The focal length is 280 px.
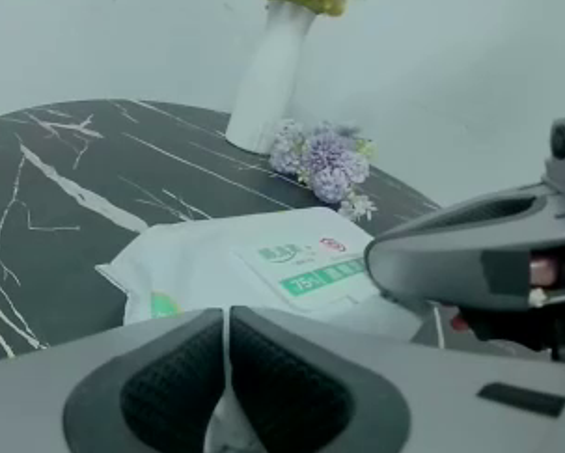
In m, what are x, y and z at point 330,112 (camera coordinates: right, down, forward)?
(0.149, -0.325, 0.778)

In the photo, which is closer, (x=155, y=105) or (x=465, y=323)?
(x=465, y=323)

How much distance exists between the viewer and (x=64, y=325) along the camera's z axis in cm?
11.8

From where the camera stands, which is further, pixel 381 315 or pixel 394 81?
pixel 394 81

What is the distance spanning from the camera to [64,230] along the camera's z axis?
16.3 cm

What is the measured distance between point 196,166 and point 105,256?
0.189m

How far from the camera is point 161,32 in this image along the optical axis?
0.450 meters

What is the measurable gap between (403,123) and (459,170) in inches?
6.91

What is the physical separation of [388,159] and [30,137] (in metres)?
0.719

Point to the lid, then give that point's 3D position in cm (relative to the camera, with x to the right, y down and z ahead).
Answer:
(314, 265), at (1.7, 2.1, 15.3)

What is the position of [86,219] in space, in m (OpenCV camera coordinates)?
(-0.147, -0.001, 0.181)

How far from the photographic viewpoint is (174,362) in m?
0.078

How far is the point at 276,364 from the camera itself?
0.090 meters

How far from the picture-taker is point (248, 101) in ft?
1.345

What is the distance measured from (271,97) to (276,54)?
67mm

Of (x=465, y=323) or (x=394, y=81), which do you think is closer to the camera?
(x=465, y=323)

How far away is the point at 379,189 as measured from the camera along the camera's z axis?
51.7cm

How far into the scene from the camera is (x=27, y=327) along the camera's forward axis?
0.344 feet
